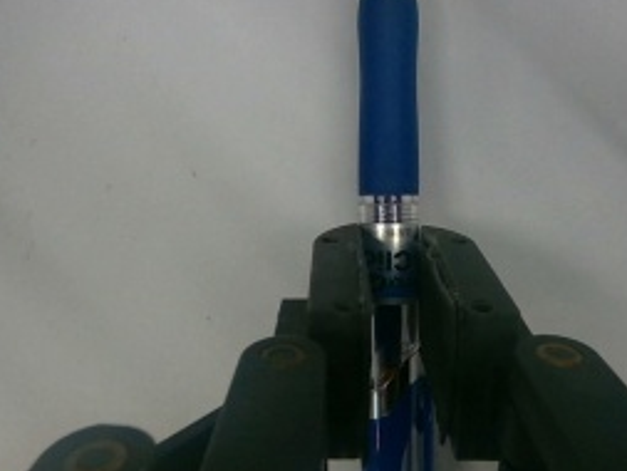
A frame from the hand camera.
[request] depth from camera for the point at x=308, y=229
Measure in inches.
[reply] Approximately 4.8 inches.
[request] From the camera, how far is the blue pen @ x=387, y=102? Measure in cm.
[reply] 8.7 centimetres from the camera.
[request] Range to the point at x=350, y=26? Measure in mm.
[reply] The depth is 118 millimetres.
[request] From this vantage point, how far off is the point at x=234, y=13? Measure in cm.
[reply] About 12.4 centimetres from the camera.
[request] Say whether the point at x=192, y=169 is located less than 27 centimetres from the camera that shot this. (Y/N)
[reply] Y
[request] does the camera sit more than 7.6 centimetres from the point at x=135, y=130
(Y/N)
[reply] Y
